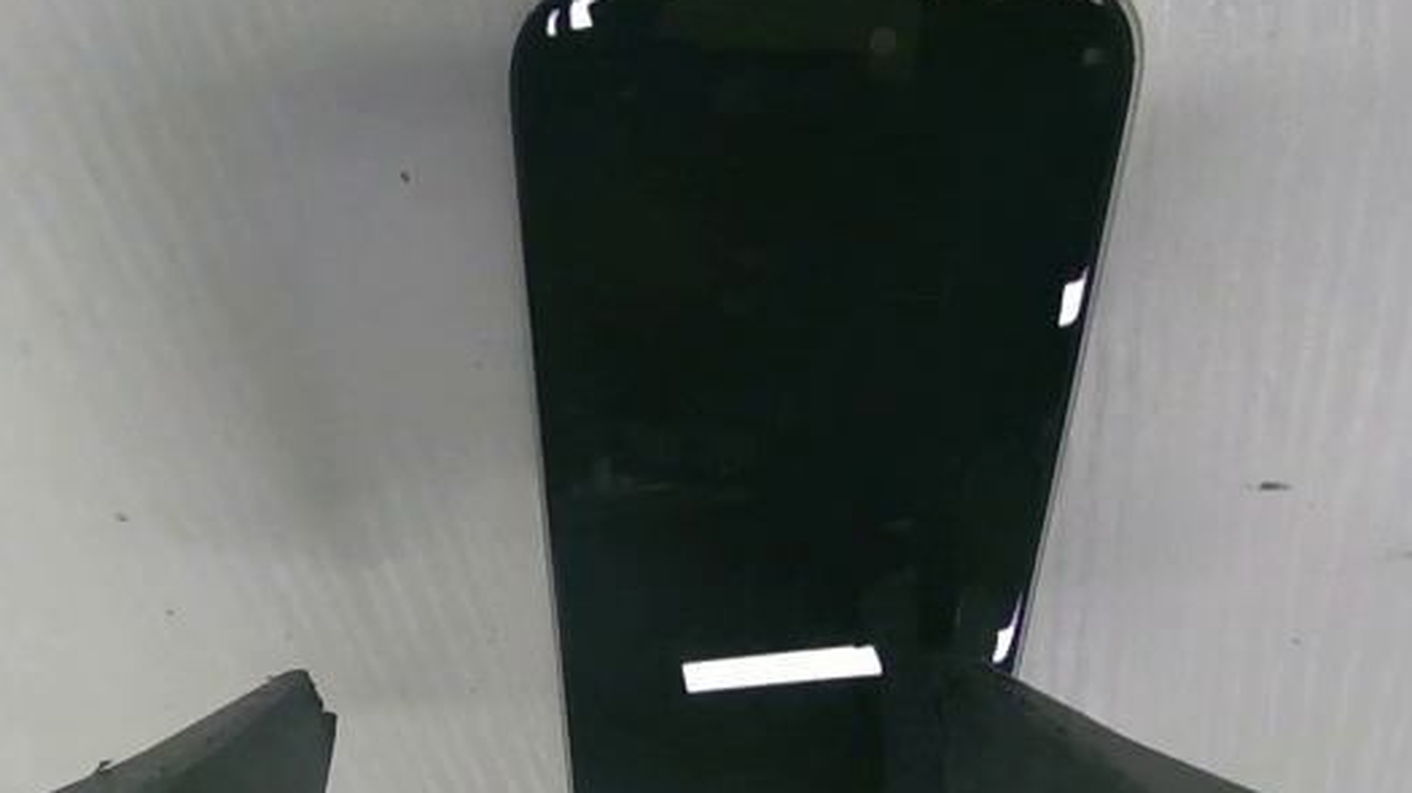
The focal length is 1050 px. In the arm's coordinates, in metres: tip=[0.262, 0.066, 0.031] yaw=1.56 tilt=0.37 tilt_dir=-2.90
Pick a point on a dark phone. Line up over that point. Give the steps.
Dark phone: at (813, 407)
Where the gripper would land: (642, 619)
Error right in the image ~ 0.024 m
Error up in the image ~ 0.036 m
Image right, in the arm's axes = (cos(yaw), sin(yaw)) = (cos(1.56), sin(1.56)) = (0.011, 1.000)
Image up, in the arm's axes = (-sin(yaw), cos(yaw)) = (-1.000, 0.011)
Move = error right * image right + error up * image up = 0.024 * (0.011, 1.000) + 0.036 * (-1.000, 0.011) = (-0.036, 0.024) m
Goal = tip + move = (0.262, 0.066) + (-0.036, 0.024) = (0.226, 0.090) m
Distance to move = sqrt((-0.036)**2 + 0.024**2) = 0.043 m
Already lined up (within 0.02 m)? 0.043 >= 0.02, so no
